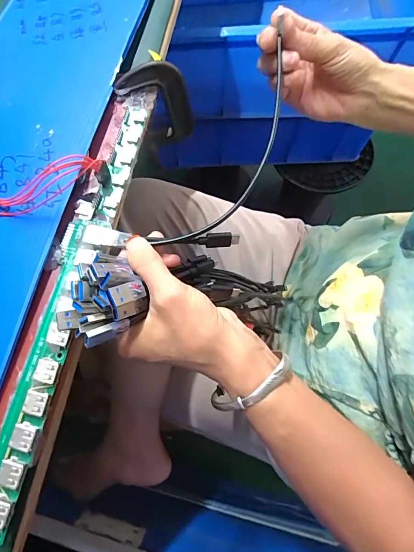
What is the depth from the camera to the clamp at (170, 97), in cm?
31.6
